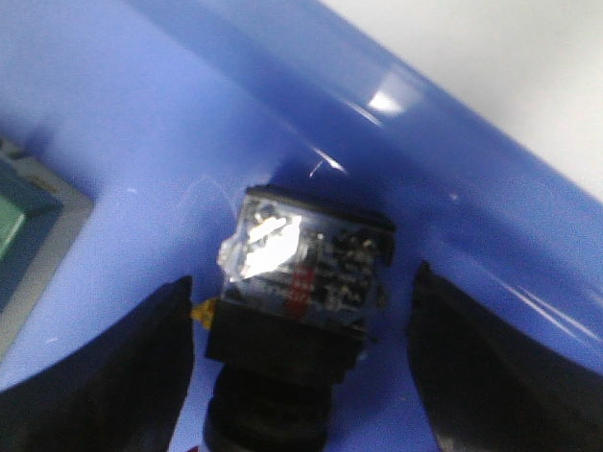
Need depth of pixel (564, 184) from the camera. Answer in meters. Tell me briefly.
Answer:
The range from the camera to pixel (564, 184) is 0.109 meters.
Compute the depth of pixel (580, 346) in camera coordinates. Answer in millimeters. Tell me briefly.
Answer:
Looking through the camera, pixel (580, 346) is about 130 millimeters away.
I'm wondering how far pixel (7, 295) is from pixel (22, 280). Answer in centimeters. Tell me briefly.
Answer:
Straight-line distance, pixel (22, 280) to pixel (7, 295): 0.5 centimeters.
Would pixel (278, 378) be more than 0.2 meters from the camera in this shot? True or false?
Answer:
false
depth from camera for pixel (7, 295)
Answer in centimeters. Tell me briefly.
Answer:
From the lens, pixel (7, 295) is about 11.8 centimeters away.
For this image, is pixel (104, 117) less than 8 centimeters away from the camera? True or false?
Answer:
false
